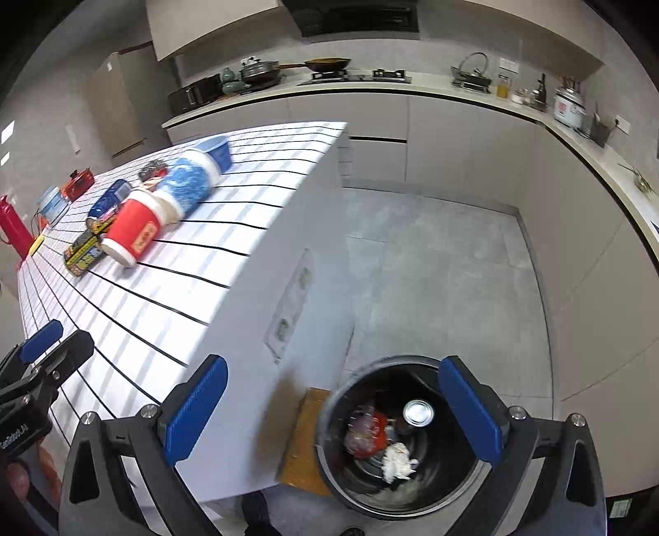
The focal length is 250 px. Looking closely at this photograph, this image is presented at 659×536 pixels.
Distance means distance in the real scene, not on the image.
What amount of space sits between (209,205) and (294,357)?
317mm

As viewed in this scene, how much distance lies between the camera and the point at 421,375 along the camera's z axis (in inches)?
14.26

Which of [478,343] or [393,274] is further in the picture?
[393,274]

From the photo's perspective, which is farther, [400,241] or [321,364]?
[400,241]

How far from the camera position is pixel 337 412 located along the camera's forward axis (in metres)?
0.340

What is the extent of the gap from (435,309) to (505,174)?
1.087m

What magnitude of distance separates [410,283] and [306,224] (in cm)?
96.7

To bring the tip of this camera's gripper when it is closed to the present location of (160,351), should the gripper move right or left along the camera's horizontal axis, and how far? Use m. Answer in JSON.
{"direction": "left", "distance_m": 0.146}

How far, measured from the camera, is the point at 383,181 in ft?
5.580

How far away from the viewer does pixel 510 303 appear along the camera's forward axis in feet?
3.622

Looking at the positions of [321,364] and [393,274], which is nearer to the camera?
[321,364]

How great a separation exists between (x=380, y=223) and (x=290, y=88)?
111.5 cm

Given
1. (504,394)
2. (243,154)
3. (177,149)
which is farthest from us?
(504,394)

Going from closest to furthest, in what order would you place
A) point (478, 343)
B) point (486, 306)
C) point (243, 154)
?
point (243, 154)
point (478, 343)
point (486, 306)

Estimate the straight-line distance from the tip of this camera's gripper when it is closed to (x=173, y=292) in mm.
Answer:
176

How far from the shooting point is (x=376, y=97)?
120.5 centimetres

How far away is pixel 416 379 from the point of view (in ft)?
1.239

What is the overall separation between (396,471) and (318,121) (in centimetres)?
180.8

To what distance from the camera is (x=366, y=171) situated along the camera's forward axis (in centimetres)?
167.7

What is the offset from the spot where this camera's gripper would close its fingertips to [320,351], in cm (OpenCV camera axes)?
(-3.1, 14.0, 52.3)

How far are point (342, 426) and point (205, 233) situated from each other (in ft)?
1.199

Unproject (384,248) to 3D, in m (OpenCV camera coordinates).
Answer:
(0.302, -0.202, 1.428)

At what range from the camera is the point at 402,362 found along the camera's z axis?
13.70 inches

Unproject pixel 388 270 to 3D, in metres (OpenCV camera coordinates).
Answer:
(0.302, -0.071, 1.327)

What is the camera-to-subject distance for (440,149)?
4.422ft

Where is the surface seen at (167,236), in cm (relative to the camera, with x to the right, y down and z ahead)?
(-21.0, -6.1, 27.1)

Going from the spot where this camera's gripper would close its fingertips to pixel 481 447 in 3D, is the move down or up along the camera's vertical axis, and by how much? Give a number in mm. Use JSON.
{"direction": "down", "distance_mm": 19}
